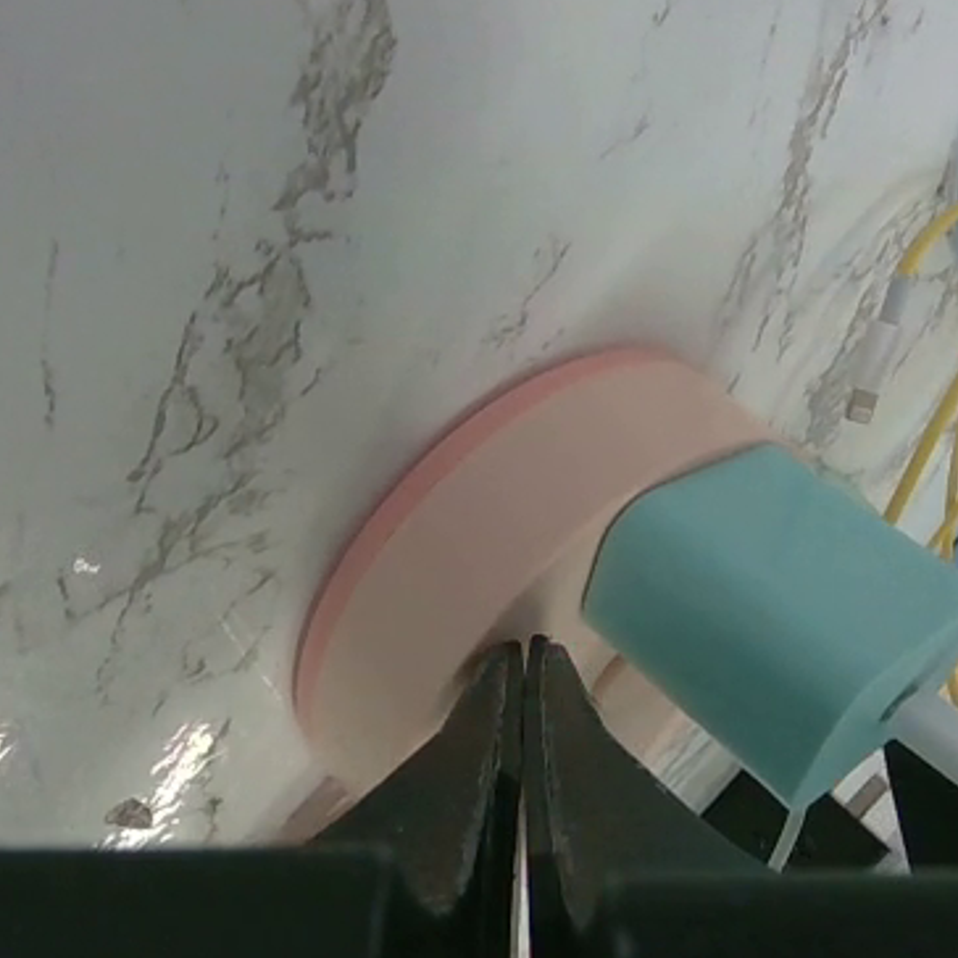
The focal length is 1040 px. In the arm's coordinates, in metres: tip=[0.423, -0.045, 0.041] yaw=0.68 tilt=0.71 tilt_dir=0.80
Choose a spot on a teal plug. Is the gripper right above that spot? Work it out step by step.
Teal plug: pixel (785, 617)
Spot straight below the gripper: (394, 540)
Gap right in the image ≈ 0.024 m
Gap up in the image ≈ 0.014 m (as if seen from straight overhead; perspective puts the point's pixel below the landing spot)
Image right, in the arm's axes = (cos(yaw), sin(yaw)) = (cos(0.68), sin(0.68)) = (0.778, 0.629)
Image up, in the arm's axes = (-sin(yaw), cos(yaw)) = (-0.629, 0.778)
Move = gap right × image right + gap up × image up = 0.024 × (0.778, 0.629) + 0.014 × (-0.629, 0.778) = (0.010, 0.026) m
Target = tip + move = (0.423, -0.045) + (0.010, 0.026) = (0.433, -0.019) m
Length of the move = √(0.010² + 0.026²) = 0.028 m
Lined up (within 0.02 m)? 0.028 ≥ 0.02, so no
